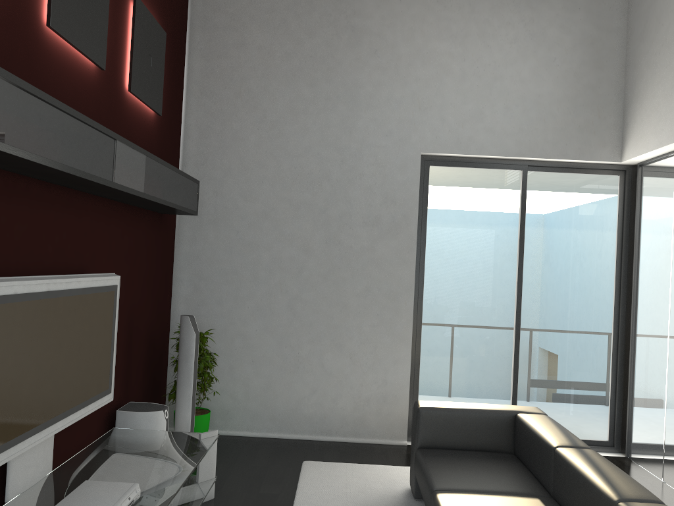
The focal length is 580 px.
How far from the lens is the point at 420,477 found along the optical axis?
3675 millimetres

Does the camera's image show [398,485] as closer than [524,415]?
No

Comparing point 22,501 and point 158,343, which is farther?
point 158,343

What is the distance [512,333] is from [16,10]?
459cm

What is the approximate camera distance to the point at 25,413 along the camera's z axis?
263 centimetres

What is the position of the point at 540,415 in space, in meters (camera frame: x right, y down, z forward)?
(1.39, 1.11, 4.00)

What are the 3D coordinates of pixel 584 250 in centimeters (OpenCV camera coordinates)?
(234, -3, 552)

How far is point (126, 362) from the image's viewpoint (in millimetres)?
4376

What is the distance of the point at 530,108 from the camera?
17.8 feet

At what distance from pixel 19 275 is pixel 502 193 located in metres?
4.15

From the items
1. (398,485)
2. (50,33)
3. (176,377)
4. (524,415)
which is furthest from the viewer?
(176,377)

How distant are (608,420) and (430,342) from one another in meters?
1.82

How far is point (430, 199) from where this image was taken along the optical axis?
218 inches

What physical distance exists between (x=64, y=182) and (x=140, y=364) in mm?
2064

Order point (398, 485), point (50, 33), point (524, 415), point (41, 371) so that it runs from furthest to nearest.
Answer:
point (398, 485) → point (524, 415) → point (50, 33) → point (41, 371)

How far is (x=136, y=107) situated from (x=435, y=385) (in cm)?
354

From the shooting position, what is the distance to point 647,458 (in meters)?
4.99

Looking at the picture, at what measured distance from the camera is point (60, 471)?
3164 millimetres

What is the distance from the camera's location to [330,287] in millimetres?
5416

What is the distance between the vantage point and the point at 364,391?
5.40 metres

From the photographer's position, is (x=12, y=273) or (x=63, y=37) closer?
(x=12, y=273)

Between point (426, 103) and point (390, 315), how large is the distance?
201 centimetres

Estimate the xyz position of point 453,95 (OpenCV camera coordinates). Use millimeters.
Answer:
(1082, -1462, 5438)
